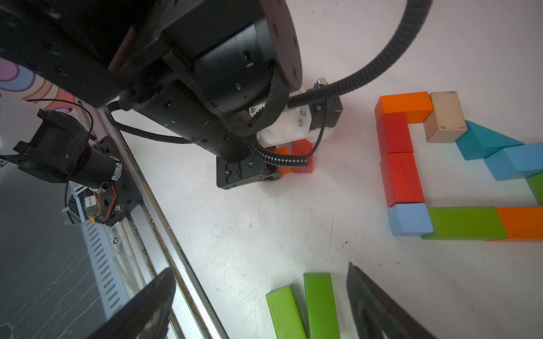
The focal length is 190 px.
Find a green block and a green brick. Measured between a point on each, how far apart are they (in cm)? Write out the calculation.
Green block: pixel (457, 223), depth ≈ 20.6 cm
Green brick: pixel (281, 302), depth ≈ 21.3 cm
Gap in the image plane ≈ 20.8 cm
Depth gap = 21.3 − 20.6 = 0.7 cm
Straight-line distance = √(gap in the image plane² + depth gap²) = √(20.8² + 0.7²) = 20.8 cm
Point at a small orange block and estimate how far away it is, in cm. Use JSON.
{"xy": [413, 104], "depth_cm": 26.8}
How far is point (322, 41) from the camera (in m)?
0.405
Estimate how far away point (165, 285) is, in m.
0.086
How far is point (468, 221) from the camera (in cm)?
20.4
